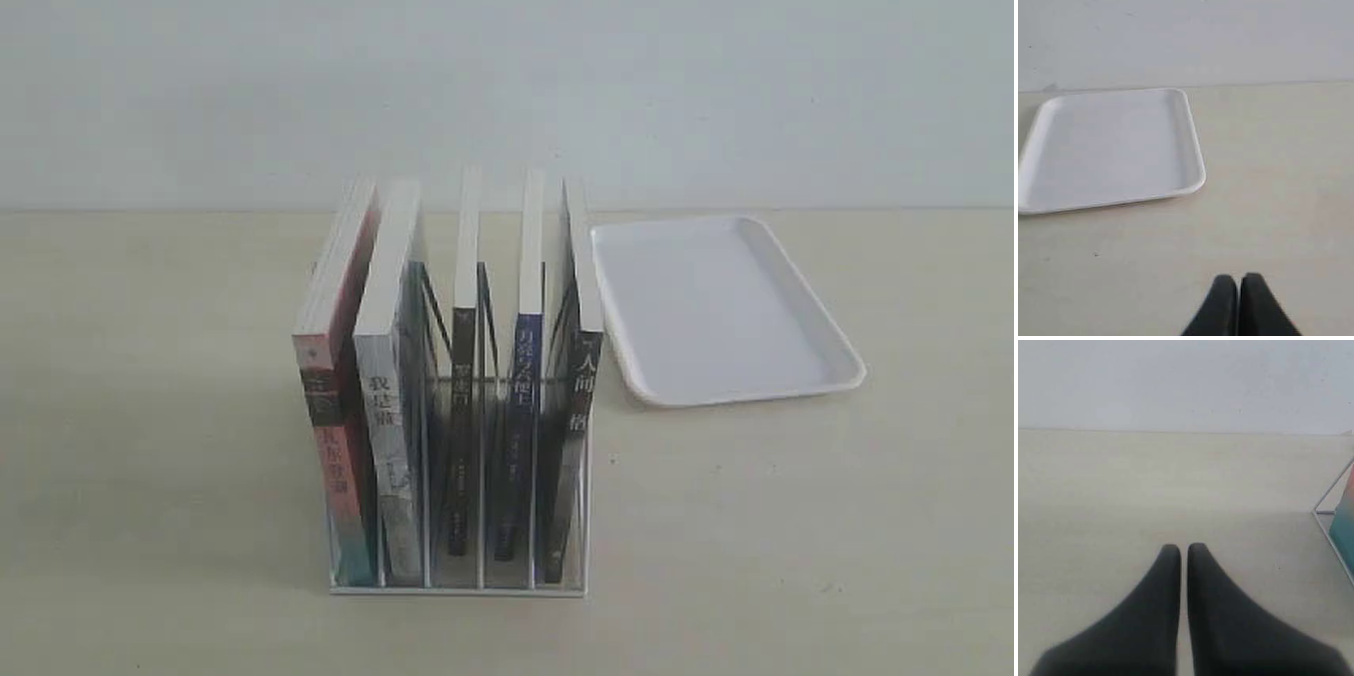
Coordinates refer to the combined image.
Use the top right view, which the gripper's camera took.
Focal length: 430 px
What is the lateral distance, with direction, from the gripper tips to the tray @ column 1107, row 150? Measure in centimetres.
15.3 cm left
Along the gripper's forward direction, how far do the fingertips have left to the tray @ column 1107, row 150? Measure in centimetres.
39.7 cm
